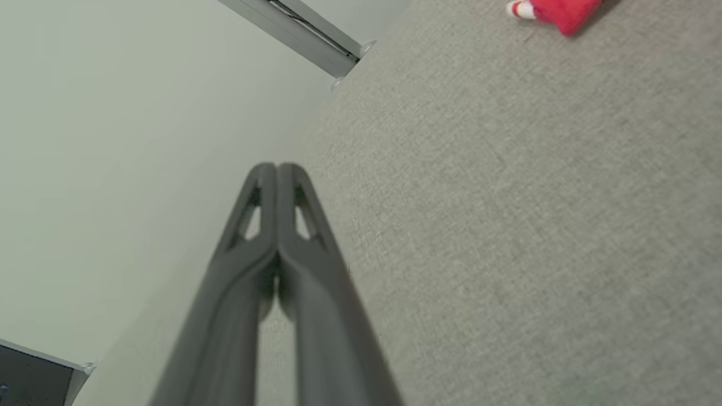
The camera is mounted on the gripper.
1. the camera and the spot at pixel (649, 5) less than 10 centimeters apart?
nope
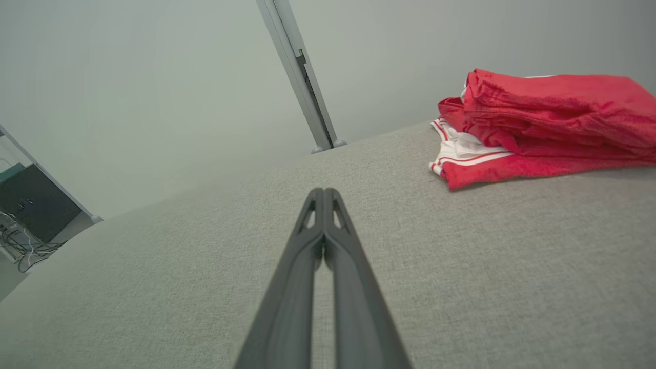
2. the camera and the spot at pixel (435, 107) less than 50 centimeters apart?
nope
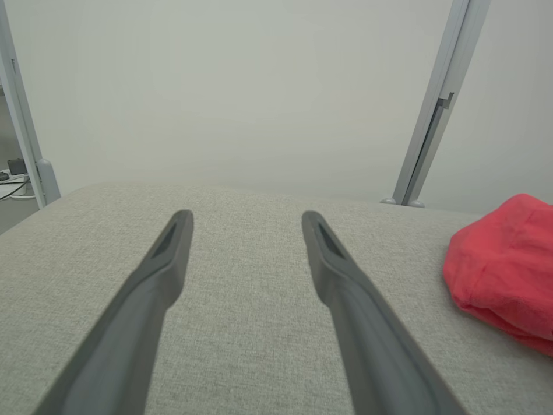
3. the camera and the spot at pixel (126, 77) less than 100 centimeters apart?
yep
